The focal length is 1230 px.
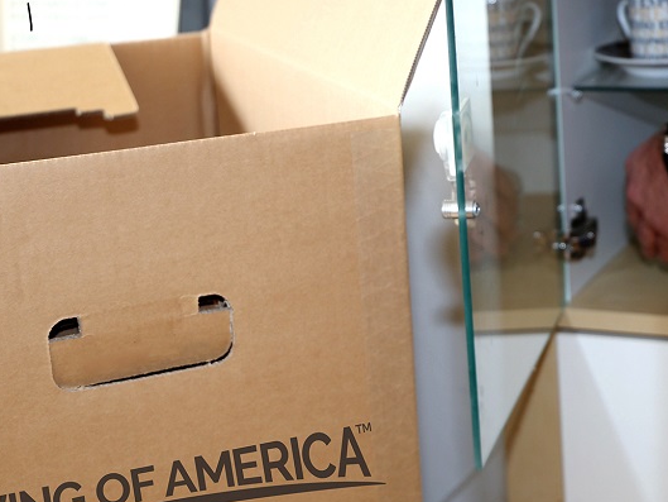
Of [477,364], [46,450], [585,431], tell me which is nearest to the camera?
[46,450]

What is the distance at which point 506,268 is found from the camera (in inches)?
42.1

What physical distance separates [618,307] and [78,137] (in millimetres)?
590

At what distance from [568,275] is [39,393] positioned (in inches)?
28.9

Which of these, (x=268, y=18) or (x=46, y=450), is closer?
(x=46, y=450)

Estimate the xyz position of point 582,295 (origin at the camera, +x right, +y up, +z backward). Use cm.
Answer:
(28, -5, -137)

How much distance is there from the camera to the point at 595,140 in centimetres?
143

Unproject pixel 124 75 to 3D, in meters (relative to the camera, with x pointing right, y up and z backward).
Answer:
(-0.21, 0.17, -1.24)

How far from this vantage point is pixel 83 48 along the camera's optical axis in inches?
47.4

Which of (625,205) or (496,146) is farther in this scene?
(625,205)

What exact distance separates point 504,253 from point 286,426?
0.33m

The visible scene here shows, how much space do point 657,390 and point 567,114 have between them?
1.03 feet

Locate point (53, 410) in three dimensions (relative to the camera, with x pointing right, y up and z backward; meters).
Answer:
(-0.17, -0.10, -0.76)

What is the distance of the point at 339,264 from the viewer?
81 centimetres

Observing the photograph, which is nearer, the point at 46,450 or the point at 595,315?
the point at 46,450

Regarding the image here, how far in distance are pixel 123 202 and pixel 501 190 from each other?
428 millimetres

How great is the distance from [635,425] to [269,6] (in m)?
0.59

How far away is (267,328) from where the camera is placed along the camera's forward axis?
0.79m

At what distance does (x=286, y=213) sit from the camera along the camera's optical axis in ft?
2.57

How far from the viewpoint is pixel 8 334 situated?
74 centimetres

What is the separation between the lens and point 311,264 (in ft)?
2.61

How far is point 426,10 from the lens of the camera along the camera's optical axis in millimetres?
859

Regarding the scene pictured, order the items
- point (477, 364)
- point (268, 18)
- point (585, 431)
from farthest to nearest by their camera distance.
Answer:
point (585, 431)
point (268, 18)
point (477, 364)
